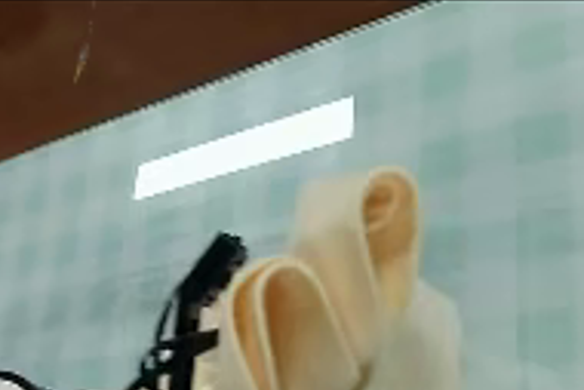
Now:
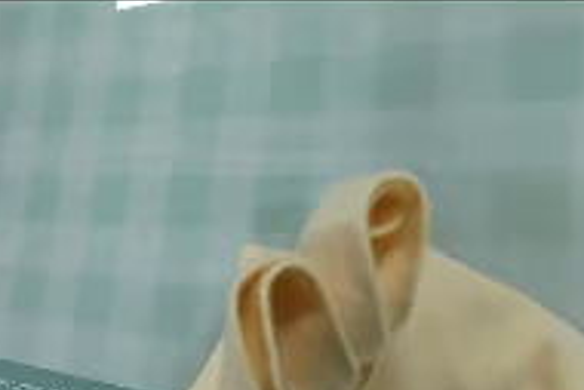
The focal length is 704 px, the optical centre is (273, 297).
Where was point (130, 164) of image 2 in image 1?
[166, 259]
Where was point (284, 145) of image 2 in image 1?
[278, 228]
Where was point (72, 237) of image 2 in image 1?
[122, 319]
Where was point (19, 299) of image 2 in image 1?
[80, 373]
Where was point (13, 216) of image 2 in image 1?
[74, 312]
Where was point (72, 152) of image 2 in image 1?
[120, 258]
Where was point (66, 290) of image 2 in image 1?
[118, 358]
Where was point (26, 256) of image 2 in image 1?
[85, 340]
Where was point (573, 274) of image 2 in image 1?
[477, 277]
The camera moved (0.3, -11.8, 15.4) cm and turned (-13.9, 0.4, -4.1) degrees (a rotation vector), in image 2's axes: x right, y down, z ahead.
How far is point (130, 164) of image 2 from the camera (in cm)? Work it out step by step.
Match in image 1: (166, 259)
Lens distortion: small
Corrected for the turn = (166, 259) rotated by (13.9, -0.4, 4.1) degrees = (165, 74)
Shift in y = 74 - 164 = -90 px
Pixels from centre = 74 - 297 = -223 px
Depth = (focal length · move down - pixels from centre · move ahead) / shift = (704 · (-11.8) - (-223) · 15.4) / (-90) = (-8307.2 - (-3434.2)) / (-90) = -4873 / (-90) = 54.1 cm
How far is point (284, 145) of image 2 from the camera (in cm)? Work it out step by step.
Match in image 1: (278, 228)
Lens distortion: small
Corrected for the turn = (278, 228) rotated by (13.9, -0.4, 4.1) degrees = (285, 48)
Shift in y = 48 - 145 = -97 px
Pixels from centre = 48 - 297 = -249 px
Depth = (focal length · move down - pixels from centre · move ahead) / shift = (704 · (-11.8) - (-249) · 15.4) / (-97) = (-8307.2 - (-3834.6)) / (-97) = -4472.6 / (-97) = 46.1 cm
